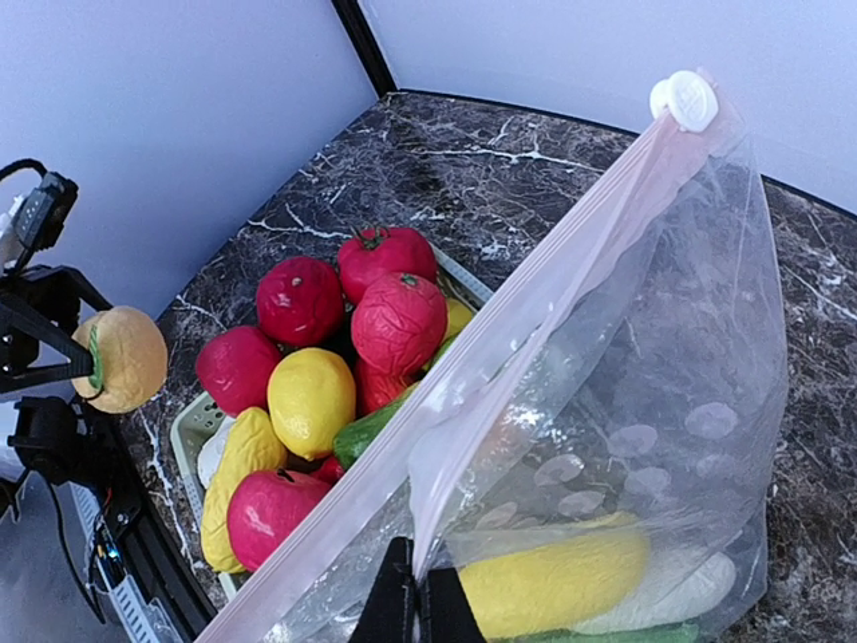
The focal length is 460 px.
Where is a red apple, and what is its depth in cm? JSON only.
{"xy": [272, 501], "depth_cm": 23.5}
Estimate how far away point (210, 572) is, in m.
0.37
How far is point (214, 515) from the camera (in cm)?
27.1
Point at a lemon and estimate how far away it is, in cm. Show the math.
Location: (311, 385)
Edge pixels: (312, 348), (312, 460)
Size in the image = 460 − 348 = 112 px
Actual size ≈ 7.8 cm
Distance = focal length × actual size ÷ size in the image = 460 × 7.8 ÷ 112 = 32.0 cm
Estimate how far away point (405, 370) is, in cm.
30.3
